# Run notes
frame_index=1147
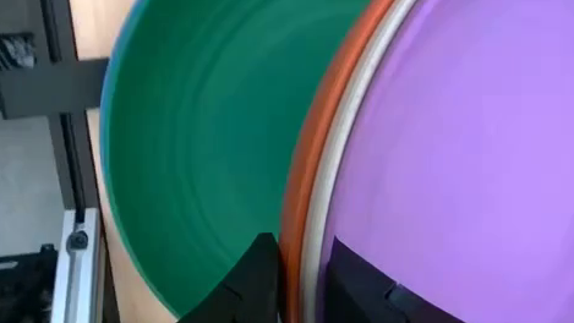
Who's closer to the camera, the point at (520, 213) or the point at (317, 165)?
The point at (317, 165).
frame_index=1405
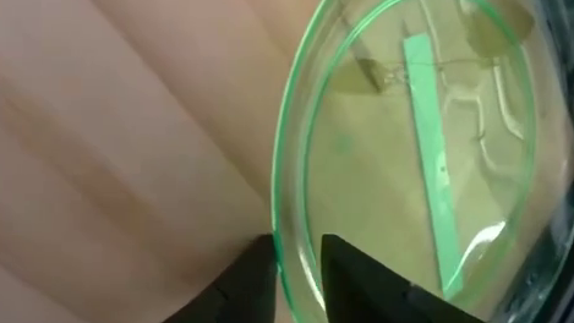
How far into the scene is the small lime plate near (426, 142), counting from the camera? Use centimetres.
Approximately 15.1 cm.
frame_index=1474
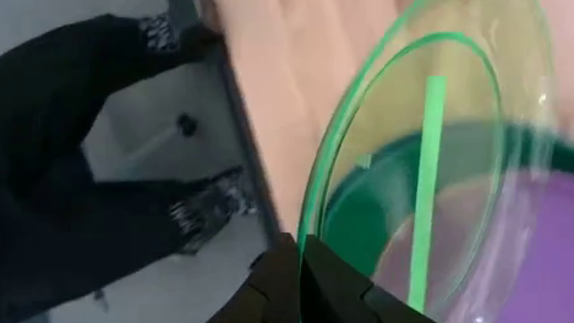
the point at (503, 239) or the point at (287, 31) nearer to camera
The point at (503, 239).
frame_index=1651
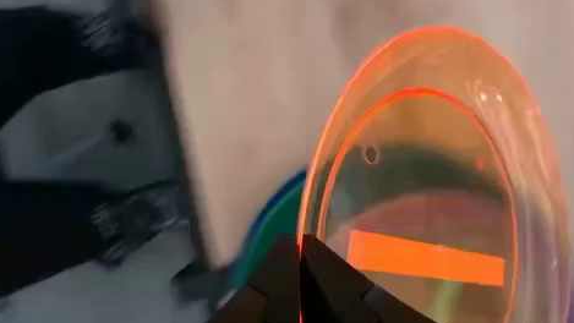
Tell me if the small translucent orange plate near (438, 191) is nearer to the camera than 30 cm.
Yes.
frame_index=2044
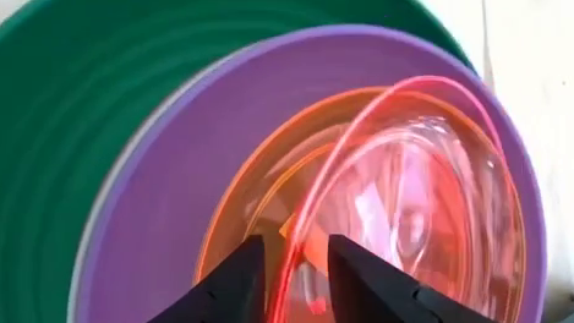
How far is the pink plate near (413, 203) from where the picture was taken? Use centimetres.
Approximately 15.6 cm.
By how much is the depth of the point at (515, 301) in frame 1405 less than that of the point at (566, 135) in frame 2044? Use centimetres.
12.9 cm.
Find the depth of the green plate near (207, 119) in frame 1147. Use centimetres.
Approximately 20.6 cm.
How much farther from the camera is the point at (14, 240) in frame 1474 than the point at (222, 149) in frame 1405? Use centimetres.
55.1 cm.
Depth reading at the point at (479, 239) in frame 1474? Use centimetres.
Approximately 28.1 cm.
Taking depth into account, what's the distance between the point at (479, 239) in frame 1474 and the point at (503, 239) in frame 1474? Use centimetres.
Approximately 1.6 cm.
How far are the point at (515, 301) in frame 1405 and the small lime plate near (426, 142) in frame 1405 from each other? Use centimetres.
Approximately 10.7 cm.
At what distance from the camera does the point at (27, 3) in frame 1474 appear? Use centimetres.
Approximately 128.5 cm.
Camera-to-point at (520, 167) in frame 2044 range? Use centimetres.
Approximately 17.3 cm.
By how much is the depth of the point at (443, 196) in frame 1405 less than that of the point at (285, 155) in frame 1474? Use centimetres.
20.6 cm.
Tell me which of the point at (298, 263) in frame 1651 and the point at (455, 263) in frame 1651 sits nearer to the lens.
The point at (298, 263) in frame 1651.
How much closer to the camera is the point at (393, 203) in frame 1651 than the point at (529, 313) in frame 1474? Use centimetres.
13.6 cm.
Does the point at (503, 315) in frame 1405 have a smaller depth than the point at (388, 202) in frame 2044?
No.
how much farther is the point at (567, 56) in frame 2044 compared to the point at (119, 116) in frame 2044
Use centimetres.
Approximately 17.9 cm.
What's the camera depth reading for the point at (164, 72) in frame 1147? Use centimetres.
Approximately 18.2 cm.
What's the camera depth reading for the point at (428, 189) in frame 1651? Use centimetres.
Approximately 14.5 cm.
